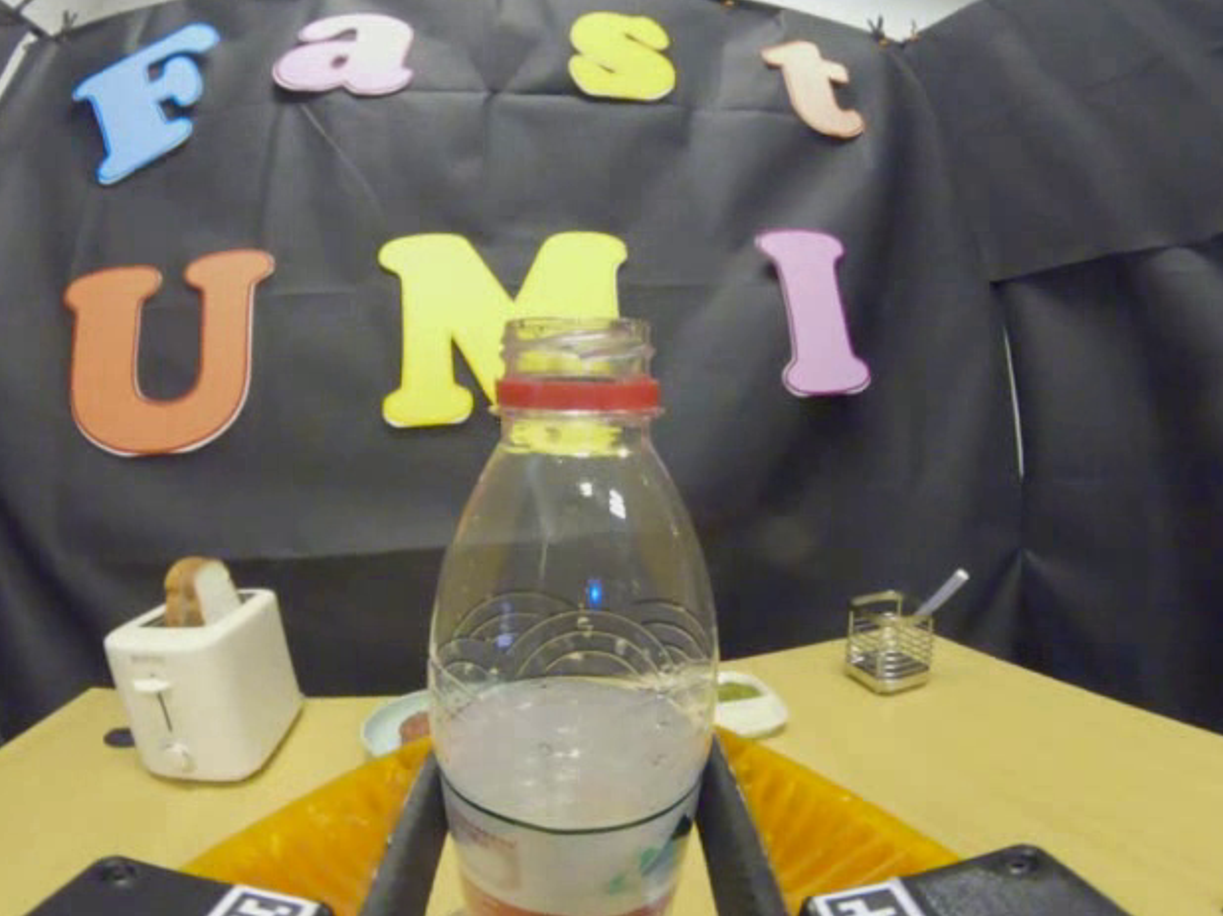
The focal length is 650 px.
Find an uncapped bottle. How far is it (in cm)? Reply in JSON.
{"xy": [570, 687], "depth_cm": 10.1}
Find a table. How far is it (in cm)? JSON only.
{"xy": [1061, 784], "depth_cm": 34.1}
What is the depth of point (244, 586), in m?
0.729
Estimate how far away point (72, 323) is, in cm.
69.5
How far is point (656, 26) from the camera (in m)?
0.932
